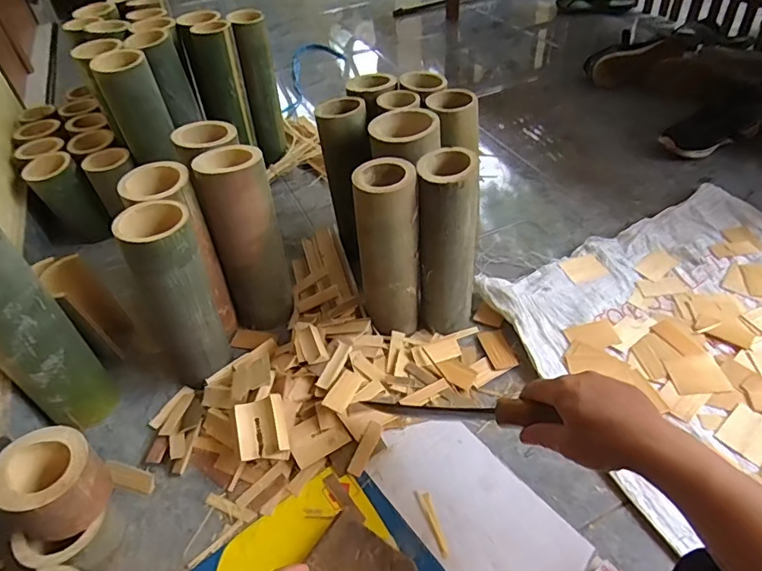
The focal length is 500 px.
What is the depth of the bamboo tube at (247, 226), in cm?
74.6
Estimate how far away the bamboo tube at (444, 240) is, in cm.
71.7
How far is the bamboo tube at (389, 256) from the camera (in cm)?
70.5
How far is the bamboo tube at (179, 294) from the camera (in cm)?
67.0
